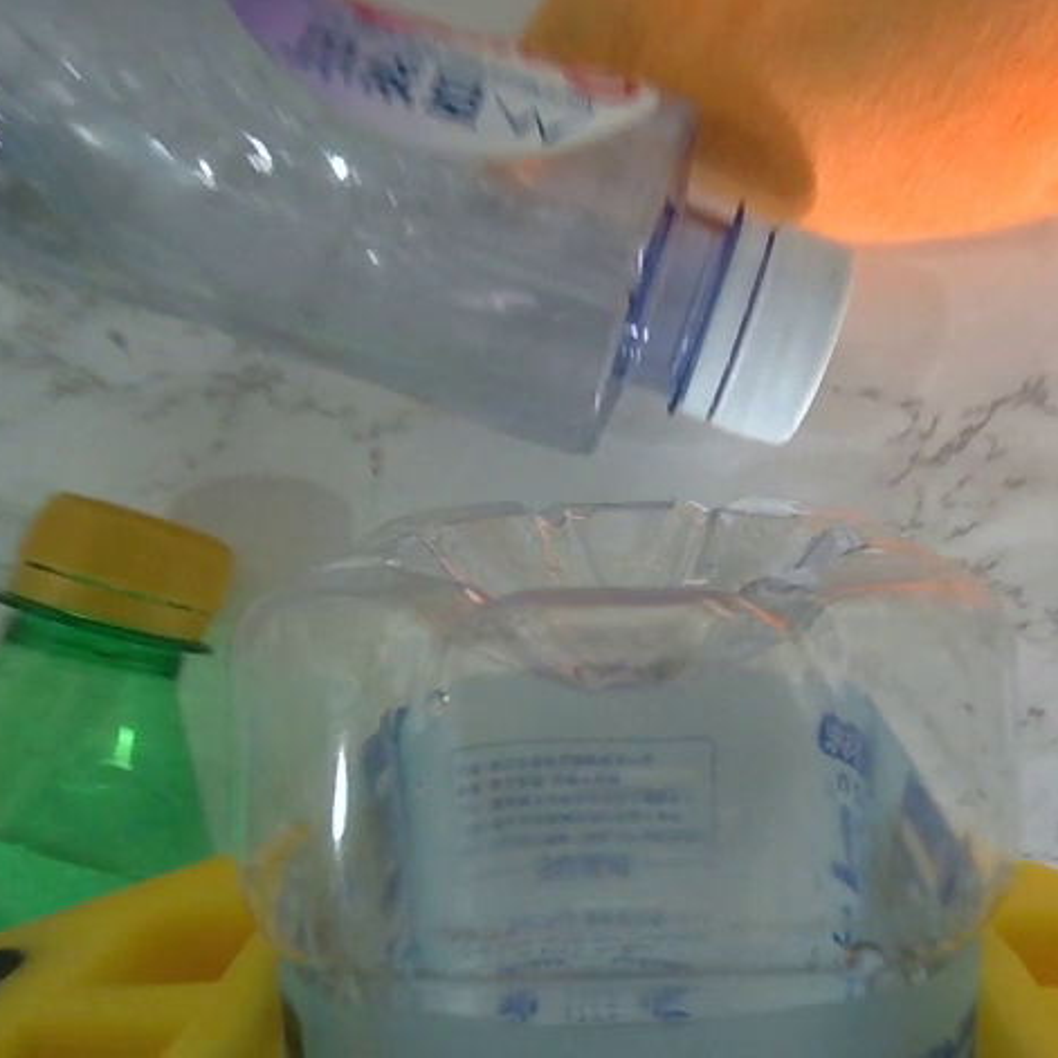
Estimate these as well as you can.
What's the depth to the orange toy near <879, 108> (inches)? The orange toy near <879, 108> sits about 5.3 inches away.
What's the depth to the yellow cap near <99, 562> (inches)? The yellow cap near <99, 562> sits about 5.2 inches away.
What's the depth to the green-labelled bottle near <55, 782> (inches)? The green-labelled bottle near <55, 782> sits about 5.0 inches away.
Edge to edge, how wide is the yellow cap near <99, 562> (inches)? Probably around 0.7 inches.
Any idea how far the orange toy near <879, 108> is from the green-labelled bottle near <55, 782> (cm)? Straight line: 15.8 centimetres.
